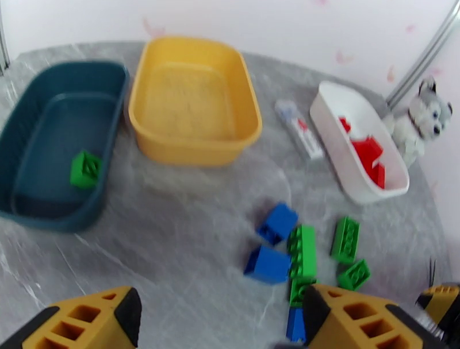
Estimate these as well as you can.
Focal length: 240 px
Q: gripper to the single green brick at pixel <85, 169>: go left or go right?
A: left
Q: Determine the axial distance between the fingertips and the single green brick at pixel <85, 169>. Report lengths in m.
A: 0.162
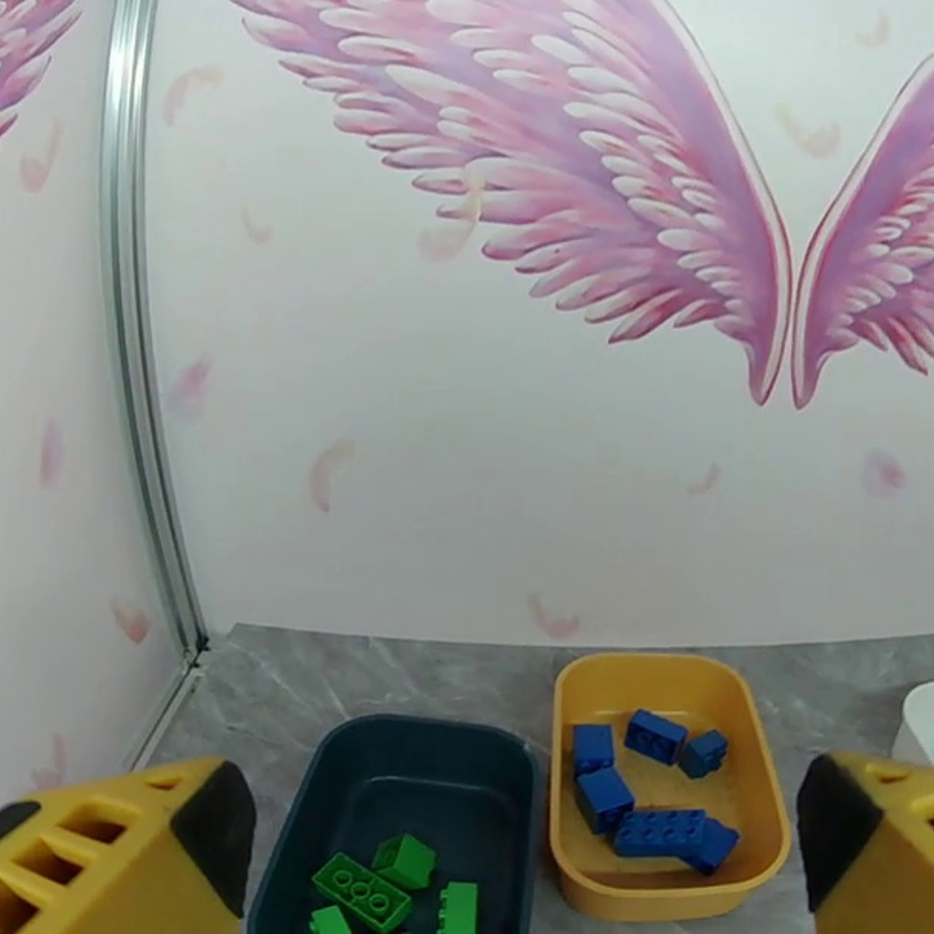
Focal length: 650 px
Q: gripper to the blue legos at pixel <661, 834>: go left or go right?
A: right
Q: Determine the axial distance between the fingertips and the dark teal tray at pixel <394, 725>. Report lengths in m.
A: 0.265
